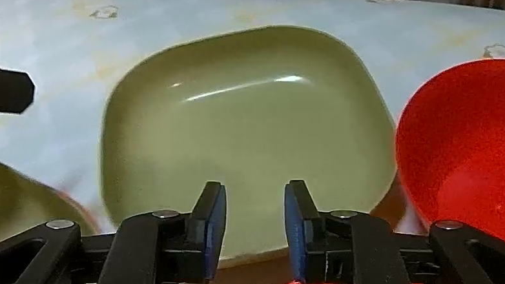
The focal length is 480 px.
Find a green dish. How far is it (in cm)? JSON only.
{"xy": [253, 110], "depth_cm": 28.0}
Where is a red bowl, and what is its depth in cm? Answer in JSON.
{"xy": [504, 147], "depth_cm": 23.0}
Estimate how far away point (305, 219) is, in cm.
10.4
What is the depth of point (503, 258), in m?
0.073
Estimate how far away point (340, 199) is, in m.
0.231
